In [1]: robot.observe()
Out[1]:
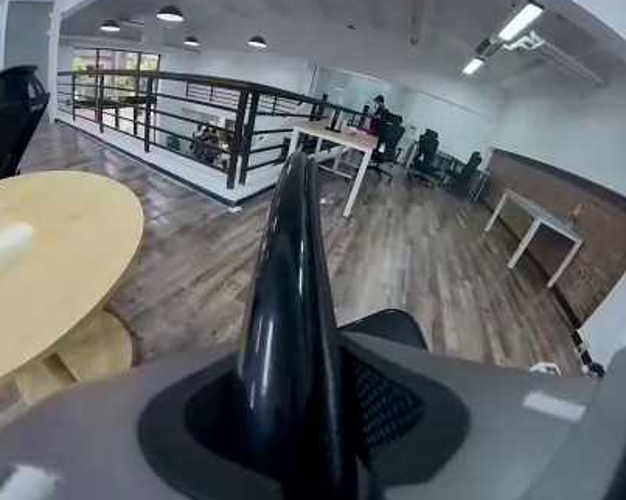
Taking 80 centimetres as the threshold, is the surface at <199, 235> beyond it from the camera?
Yes.
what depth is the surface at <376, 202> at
About 295 centimetres.
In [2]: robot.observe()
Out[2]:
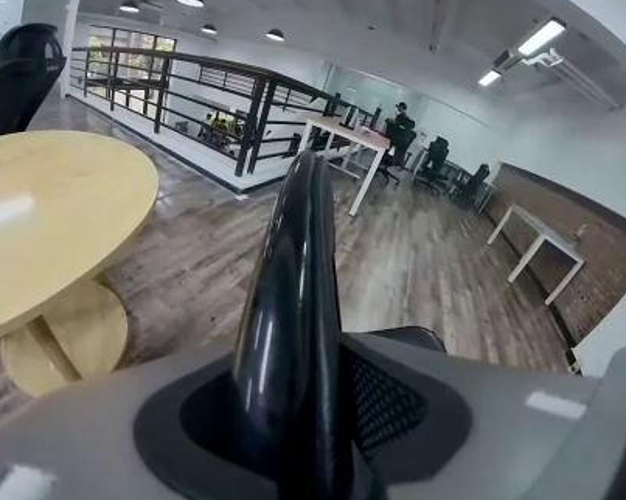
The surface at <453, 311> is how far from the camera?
About 162 centimetres.
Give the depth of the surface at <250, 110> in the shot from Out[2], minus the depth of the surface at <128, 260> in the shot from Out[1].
128 centimetres.
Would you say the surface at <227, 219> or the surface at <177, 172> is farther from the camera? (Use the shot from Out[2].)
The surface at <177, 172>.
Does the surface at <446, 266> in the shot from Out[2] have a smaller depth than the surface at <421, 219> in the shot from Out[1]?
Yes.
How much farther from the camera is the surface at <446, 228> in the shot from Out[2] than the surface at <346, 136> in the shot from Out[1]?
104 centimetres.
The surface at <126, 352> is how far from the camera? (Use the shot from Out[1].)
About 54 centimetres.
